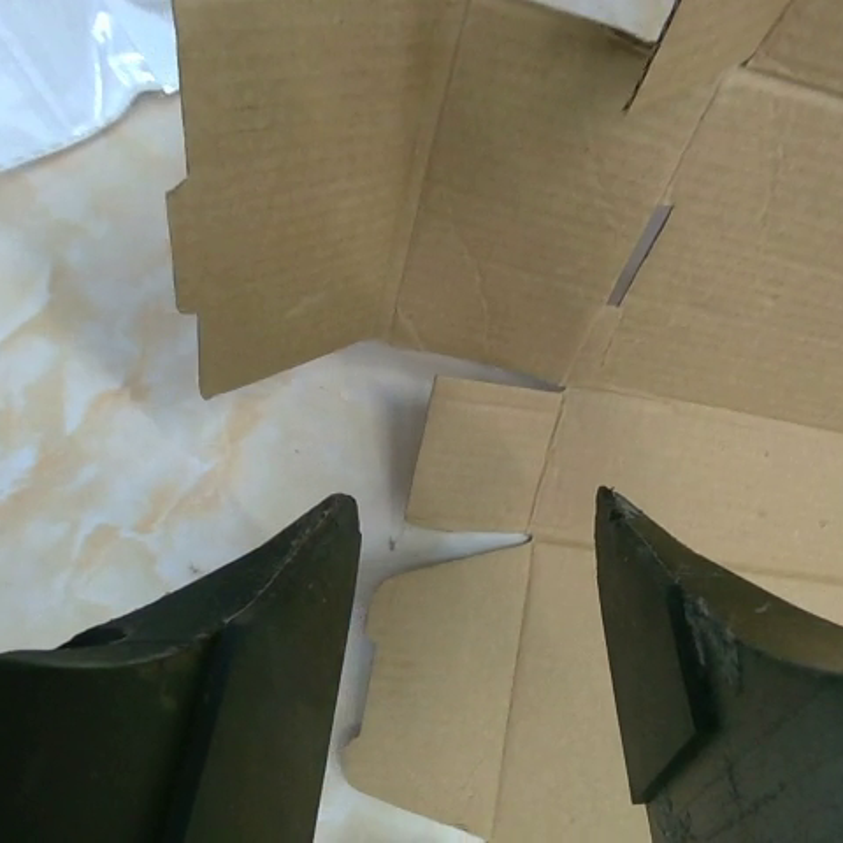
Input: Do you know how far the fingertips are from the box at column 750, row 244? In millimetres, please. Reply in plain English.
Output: From the fingertips, the distance to the box at column 750, row 244 comes to 91 mm.
